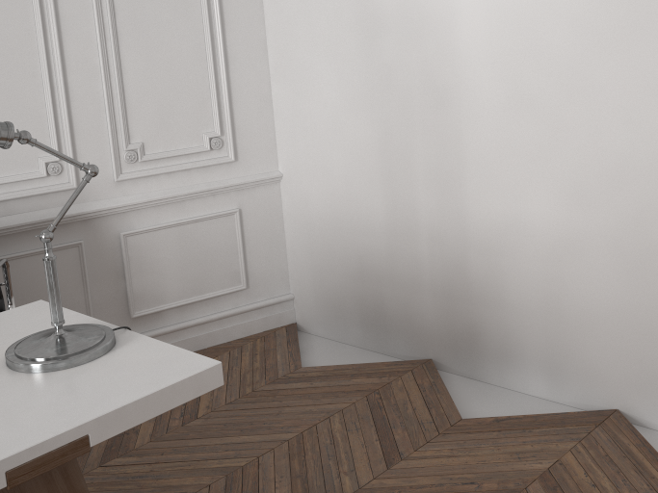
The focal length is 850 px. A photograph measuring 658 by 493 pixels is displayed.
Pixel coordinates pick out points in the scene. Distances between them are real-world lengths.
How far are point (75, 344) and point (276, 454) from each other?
3.91 ft

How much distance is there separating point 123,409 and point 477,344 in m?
2.06

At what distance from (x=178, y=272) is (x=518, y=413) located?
1.71m

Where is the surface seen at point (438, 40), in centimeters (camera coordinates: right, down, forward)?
(45, -84, 342)

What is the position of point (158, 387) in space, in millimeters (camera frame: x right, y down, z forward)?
(-385, 315, 2009)

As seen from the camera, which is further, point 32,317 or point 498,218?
point 498,218

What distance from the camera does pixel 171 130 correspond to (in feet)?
13.1

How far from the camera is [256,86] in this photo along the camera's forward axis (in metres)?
4.17

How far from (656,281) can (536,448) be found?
72cm

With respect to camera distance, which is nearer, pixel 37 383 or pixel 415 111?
pixel 37 383

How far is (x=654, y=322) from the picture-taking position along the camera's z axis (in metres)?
3.08

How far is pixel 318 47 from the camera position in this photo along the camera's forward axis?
12.8 ft

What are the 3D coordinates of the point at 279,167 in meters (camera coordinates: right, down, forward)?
(-0.25, -0.40, 4.31)

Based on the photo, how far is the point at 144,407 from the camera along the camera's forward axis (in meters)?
1.98

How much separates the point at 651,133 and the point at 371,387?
157cm

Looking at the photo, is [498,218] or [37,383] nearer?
[37,383]

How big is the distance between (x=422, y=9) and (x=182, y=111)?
4.17ft

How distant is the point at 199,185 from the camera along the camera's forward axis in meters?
4.12

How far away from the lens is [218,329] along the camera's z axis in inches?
169

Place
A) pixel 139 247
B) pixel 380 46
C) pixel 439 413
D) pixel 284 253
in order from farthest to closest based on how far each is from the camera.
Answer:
pixel 284 253
pixel 139 247
pixel 380 46
pixel 439 413

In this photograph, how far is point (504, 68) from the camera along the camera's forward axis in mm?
3233

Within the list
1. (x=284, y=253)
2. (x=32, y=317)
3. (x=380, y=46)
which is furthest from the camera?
(x=284, y=253)

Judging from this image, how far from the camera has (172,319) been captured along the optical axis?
165 inches
